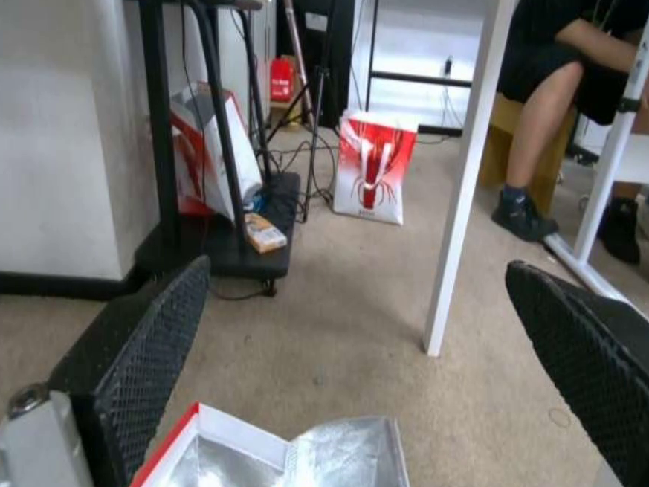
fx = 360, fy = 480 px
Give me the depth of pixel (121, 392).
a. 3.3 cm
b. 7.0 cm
b
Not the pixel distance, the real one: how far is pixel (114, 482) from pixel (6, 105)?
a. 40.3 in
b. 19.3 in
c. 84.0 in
a
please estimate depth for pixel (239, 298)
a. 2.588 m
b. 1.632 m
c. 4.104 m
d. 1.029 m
d
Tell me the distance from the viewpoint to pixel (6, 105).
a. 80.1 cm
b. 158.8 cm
a
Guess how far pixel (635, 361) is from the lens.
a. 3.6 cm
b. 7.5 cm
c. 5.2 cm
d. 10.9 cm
b
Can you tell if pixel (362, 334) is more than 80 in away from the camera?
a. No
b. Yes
a
